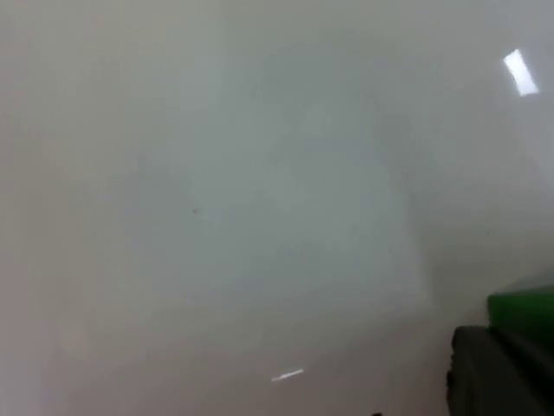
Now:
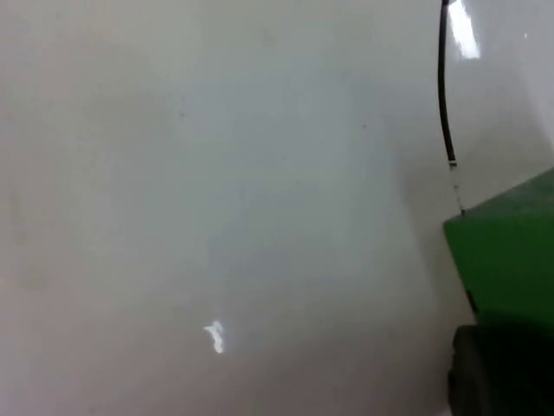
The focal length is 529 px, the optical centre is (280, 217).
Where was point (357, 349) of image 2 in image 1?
out of view
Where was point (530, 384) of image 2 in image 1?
on the gripper
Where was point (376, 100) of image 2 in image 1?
out of view
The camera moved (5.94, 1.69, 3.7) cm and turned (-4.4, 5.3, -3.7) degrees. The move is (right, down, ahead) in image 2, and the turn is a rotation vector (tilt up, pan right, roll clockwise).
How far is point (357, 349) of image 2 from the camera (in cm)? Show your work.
In image 1: out of view, so can't triangulate
Depth by eye ~ 12.0 cm
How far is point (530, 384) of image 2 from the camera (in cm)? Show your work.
In image 1: it moves with the camera, so can't triangulate
Depth by eye ~ 9.1 cm
